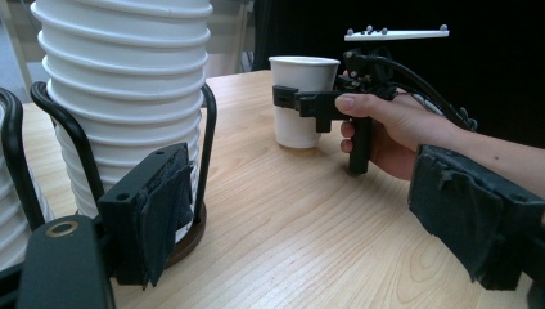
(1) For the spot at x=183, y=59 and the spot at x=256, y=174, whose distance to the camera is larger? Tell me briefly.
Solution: The spot at x=256, y=174 is the farther one.
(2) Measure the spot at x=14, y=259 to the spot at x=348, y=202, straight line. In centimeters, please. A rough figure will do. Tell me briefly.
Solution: About 28 cm.
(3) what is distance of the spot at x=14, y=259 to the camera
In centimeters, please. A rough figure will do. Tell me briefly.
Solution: Depth: 14 cm.
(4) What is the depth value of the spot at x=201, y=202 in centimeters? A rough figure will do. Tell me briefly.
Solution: Depth: 23 cm.
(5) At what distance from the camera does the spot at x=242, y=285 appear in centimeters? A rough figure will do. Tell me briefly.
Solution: It's 21 cm away.
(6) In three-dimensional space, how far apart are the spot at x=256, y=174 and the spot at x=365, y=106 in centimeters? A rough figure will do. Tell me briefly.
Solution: About 14 cm, straight-line.
